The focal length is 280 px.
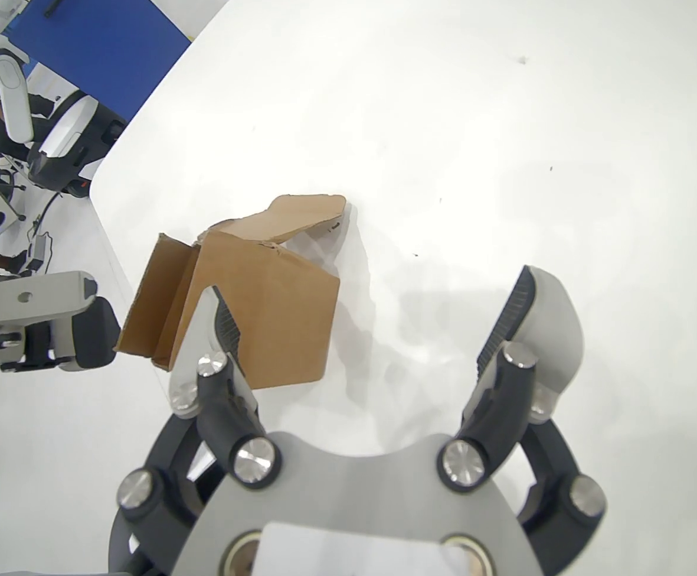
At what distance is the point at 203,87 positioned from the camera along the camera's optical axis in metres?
0.392

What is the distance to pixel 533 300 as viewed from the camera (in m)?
0.078

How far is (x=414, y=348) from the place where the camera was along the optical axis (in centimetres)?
19.4

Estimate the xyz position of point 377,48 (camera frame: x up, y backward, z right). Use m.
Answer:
(0.250, -0.280, 0.032)

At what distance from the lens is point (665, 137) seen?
0.539 feet

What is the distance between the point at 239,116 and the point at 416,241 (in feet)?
0.945

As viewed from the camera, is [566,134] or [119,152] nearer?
[566,134]

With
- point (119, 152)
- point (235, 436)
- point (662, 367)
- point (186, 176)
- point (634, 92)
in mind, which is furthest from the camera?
point (119, 152)

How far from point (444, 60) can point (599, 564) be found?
0.371m

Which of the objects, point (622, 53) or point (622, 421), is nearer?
point (622, 421)

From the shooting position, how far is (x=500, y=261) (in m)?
0.187

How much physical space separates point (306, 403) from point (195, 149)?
34.4cm

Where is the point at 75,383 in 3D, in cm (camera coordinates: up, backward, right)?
(-55.2, -157.0, -156.4)

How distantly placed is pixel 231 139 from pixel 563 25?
13.64 inches

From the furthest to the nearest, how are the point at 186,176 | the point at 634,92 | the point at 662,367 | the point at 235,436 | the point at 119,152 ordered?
the point at 119,152 > the point at 186,176 > the point at 634,92 > the point at 662,367 > the point at 235,436

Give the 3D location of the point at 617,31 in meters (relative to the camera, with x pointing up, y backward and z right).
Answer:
(0.205, -0.192, 0.215)

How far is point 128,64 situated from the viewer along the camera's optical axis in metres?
0.974

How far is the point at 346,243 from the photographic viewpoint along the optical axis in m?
0.235

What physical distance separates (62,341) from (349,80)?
1.091ft

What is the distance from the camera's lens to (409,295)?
8.06 inches

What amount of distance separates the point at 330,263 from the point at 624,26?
1.000 feet

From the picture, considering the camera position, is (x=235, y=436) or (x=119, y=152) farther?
(x=119, y=152)

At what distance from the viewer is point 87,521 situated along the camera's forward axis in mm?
1264
